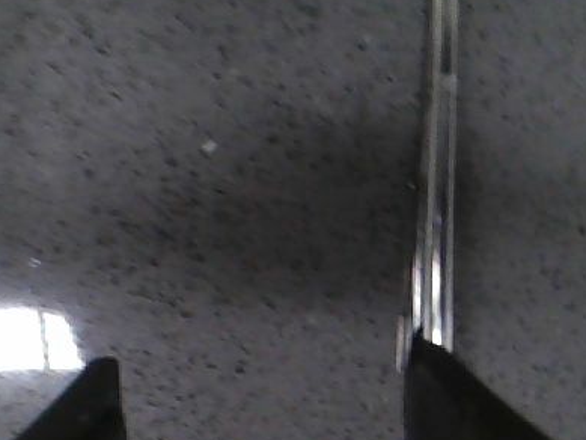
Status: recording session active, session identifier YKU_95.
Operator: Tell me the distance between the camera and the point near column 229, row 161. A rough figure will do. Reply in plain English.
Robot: I'd estimate 0.23 metres.
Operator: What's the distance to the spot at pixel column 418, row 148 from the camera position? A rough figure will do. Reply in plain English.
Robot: It's roughly 0.24 metres from the lens.
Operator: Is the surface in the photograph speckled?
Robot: Yes, the surface is speckled.
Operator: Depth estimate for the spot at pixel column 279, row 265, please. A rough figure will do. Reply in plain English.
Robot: The depth is 0.23 metres.
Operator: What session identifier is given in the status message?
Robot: YKU_95
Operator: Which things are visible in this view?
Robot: Slender metallic sticks, a speckled grey surface, dark gripper fingertips and a bright light reflection are visible.
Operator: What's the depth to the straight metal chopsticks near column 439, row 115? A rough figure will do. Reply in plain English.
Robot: Close to 0.24 metres.
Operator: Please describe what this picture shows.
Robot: The picture shows slender, shiny metallic sticks lying on a dark grey speckled surface, with dark gripper fingertips at the bottom edge and a bright reflection at the lower left.
